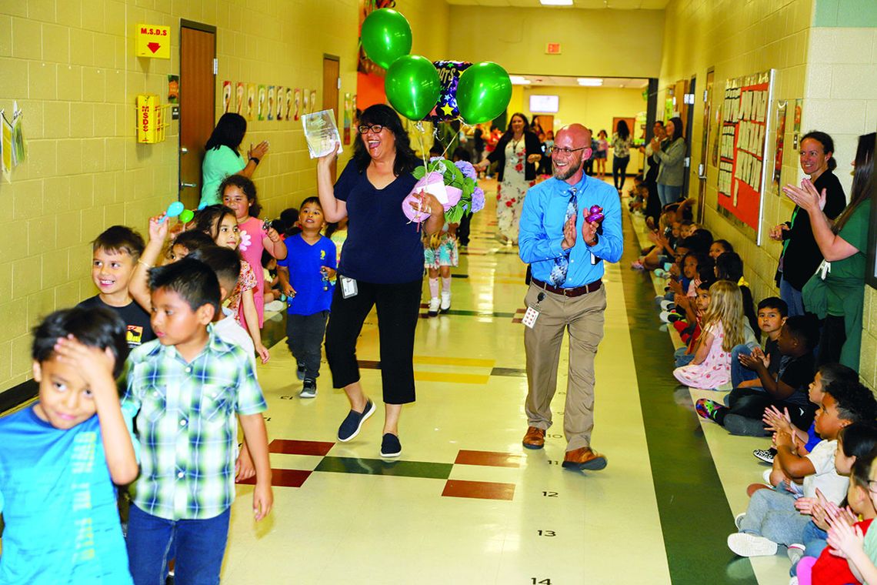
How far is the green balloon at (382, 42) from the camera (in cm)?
571.9
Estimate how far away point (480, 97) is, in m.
5.195
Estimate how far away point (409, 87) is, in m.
5.098
